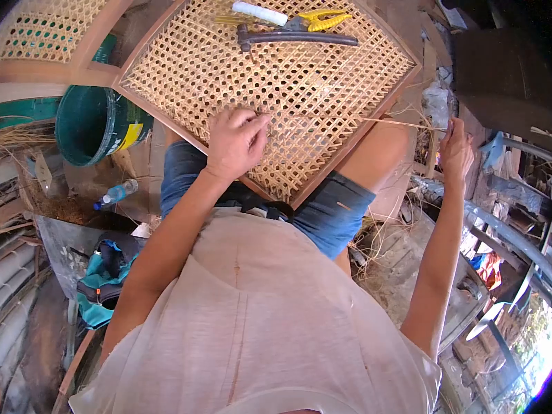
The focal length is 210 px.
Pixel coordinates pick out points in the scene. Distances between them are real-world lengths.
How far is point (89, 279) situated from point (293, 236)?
77.0 cm

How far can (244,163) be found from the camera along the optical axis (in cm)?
33.5

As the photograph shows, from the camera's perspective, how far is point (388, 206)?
3.097ft

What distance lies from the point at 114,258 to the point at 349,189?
79.5 cm

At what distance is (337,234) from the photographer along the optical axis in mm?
443

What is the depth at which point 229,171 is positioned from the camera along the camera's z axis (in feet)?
1.084

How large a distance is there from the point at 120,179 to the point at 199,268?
2.799ft

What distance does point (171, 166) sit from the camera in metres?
0.492

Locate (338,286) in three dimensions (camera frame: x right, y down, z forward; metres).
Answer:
(0.095, 0.116, 0.293)

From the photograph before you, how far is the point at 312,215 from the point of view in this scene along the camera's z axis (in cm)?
43.5

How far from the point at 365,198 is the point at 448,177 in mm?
193

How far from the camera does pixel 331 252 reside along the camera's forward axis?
1.499 ft

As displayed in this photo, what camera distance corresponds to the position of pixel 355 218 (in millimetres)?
444

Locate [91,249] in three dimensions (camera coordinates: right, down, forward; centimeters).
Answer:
(-89.0, 19.3, 71.8)

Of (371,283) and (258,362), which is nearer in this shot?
(258,362)

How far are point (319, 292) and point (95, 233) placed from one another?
0.994 m

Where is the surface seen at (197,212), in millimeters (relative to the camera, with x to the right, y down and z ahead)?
(-119, 8, 310)

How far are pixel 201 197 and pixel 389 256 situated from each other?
1.153 m

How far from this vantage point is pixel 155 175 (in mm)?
805
